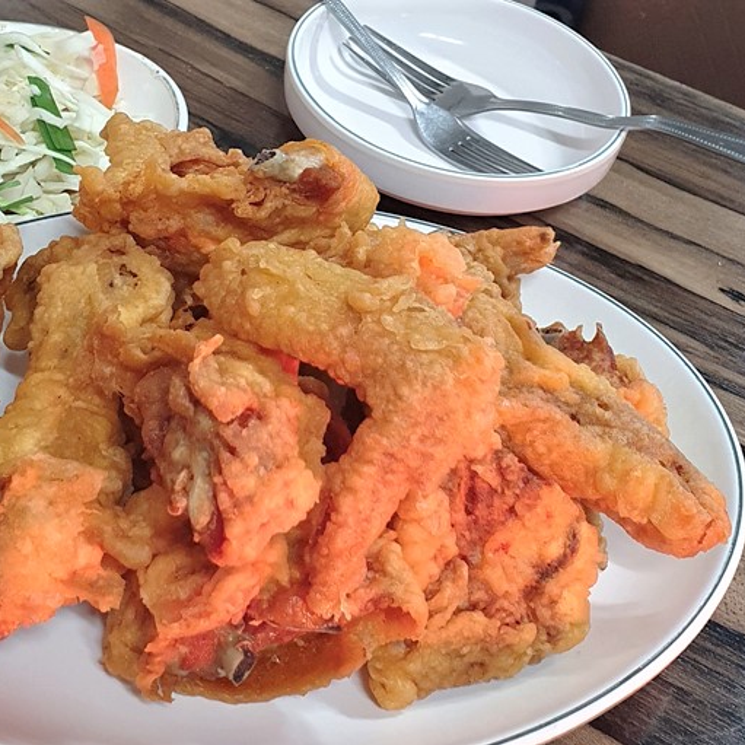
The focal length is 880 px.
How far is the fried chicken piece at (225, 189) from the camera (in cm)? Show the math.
Endpoints: (78, 183), (369, 224)
Physical size ≈ 9.1 cm
Apparent size = √((369 − 78)² + (224 − 183)²) = 294 px
Distance = focal length × physical size / apparent size = 880 × 9.1 / 294 = 27.2 cm
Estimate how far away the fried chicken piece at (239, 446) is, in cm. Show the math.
Endpoints: (157, 336), (307, 517)
Physical size ≈ 6.0 cm
Apparent size = √((307 − 157)² + (517 − 336)²) = 235 px
Distance = focal length × physical size / apparent size = 880 × 6.0 / 235 = 22.5 cm
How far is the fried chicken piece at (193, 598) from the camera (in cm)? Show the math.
Endpoints: (105, 624), (420, 626)
Physical size ≈ 8.0 cm
Apparent size = √((420 − 105)² + (626 − 624)²) = 315 px
Distance = focal length × physical size / apparent size = 880 × 8.0 / 315 = 22.3 cm
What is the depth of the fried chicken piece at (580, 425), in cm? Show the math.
Endpoints: (463, 316), (729, 537)
Physical size ≈ 9.9 cm
Apparent size = √((729 − 463)² + (537 − 316)²) = 346 px
Distance = focal length × physical size / apparent size = 880 × 9.9 / 346 = 25.2 cm
